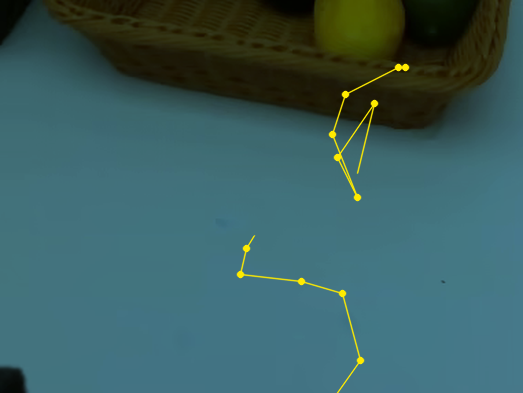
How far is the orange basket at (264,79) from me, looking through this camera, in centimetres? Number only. 55.4
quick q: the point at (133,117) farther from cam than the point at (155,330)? yep
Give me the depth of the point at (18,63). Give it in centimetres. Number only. 62.0
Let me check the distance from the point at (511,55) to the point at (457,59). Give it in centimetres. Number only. 7.7
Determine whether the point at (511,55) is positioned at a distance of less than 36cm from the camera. nope
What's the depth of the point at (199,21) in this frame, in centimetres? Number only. 63.6
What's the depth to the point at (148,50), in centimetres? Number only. 56.3
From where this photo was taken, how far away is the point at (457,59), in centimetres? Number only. 57.1
